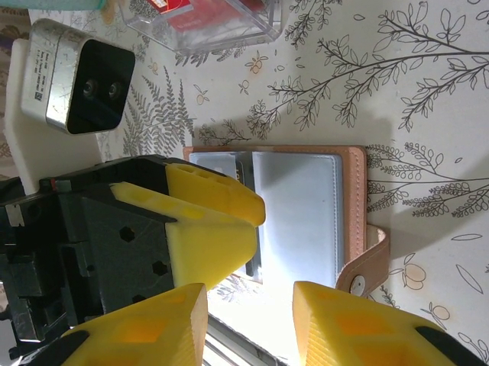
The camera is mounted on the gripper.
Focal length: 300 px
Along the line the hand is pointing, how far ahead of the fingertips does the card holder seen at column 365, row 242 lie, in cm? 5.6
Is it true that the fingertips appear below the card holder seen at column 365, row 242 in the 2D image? yes
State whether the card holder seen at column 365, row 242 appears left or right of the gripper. right
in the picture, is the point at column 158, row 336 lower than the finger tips yes
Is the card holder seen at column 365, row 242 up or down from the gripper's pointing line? down
